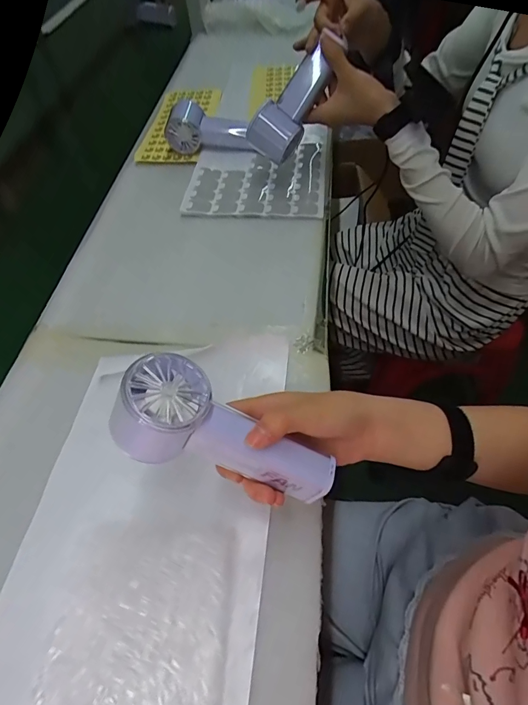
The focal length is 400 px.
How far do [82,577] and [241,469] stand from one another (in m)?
0.150

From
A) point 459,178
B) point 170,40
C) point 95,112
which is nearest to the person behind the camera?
point 459,178

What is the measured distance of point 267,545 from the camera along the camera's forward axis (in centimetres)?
31.0

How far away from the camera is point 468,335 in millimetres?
666

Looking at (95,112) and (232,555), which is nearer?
(232,555)

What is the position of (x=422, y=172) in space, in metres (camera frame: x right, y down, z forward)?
(0.196, -0.222, 0.491)

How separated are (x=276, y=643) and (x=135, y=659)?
0.315 feet

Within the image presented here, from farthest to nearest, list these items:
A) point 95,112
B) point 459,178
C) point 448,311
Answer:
point 95,112, point 448,311, point 459,178

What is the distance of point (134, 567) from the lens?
0.295m

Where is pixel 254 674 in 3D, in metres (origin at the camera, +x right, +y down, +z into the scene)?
(-0.006, 0.217, 0.268)

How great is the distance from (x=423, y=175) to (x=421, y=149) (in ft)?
0.098

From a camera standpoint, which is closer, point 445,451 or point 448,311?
point 445,451

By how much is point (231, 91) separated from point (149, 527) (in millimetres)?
888

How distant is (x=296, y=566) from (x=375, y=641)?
0.182 metres

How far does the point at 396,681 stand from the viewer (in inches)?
13.87

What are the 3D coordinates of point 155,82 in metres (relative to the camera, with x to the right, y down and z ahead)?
(-0.305, -0.757, 1.115)

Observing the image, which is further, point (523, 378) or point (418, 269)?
point (523, 378)

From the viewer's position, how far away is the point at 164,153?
62.9 centimetres

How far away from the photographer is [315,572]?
0.996 ft

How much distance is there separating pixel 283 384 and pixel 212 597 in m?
0.187

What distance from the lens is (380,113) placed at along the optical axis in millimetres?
478

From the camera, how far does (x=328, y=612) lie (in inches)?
19.53

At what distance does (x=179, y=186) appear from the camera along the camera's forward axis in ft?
1.862
